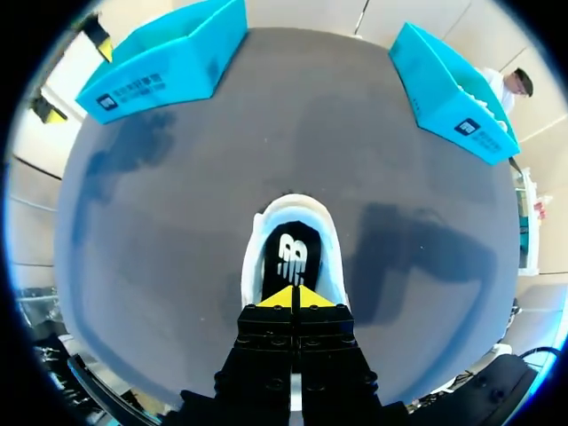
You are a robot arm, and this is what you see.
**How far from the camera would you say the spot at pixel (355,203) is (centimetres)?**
25.6 centimetres

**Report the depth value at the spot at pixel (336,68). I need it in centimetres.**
29.6 centimetres

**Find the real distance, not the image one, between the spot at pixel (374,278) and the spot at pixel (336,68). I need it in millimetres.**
407 millimetres

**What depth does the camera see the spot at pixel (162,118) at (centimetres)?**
24.9 centimetres

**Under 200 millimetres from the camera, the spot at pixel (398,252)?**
no

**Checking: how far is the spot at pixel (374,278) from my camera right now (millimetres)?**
244 millimetres

